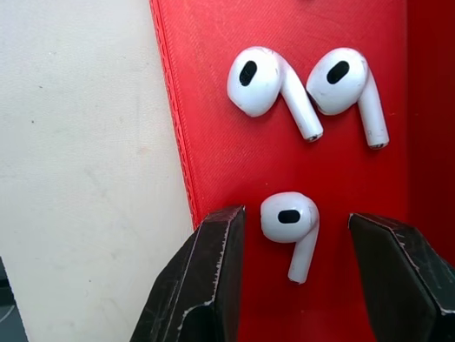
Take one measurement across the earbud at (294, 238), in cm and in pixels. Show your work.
Real size ≈ 1.5 cm
Edge pixels: (267, 238), (316, 238)
Apparent size = 316 − 267 = 49 px
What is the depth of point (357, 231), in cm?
10.4
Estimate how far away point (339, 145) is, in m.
0.10
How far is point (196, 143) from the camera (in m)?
0.10
